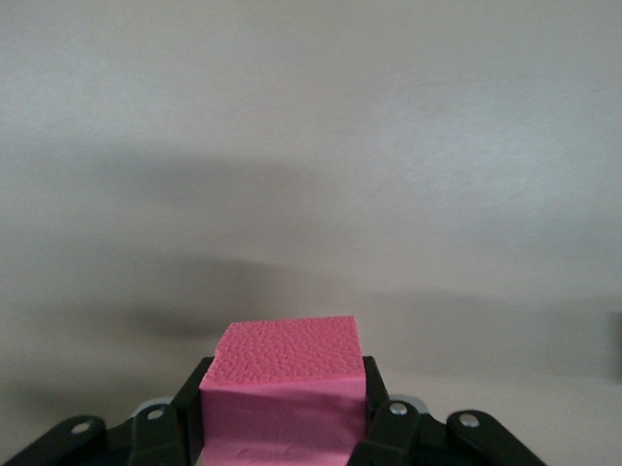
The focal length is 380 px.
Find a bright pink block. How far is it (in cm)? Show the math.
Location: (284, 382)
Edge pixels: (201, 391), (364, 391)
Size in pixels = 364 - 201 = 163 px
Actual size ≈ 5.6 cm
Depth = focal length * actual size / size in pixels = 380 * 5.6 / 163 = 13.1 cm
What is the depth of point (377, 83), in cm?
26.9
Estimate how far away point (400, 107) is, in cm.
27.2
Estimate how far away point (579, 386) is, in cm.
30.3
